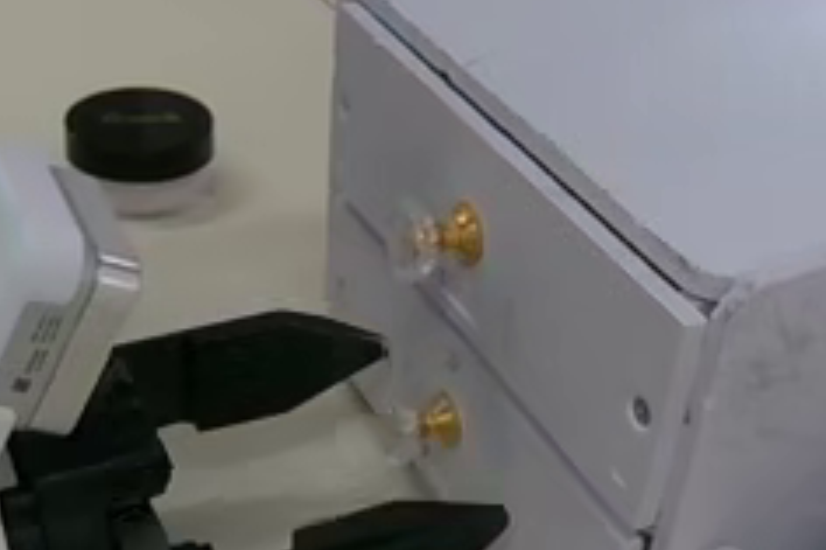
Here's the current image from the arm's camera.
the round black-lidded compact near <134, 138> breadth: 0.050 m
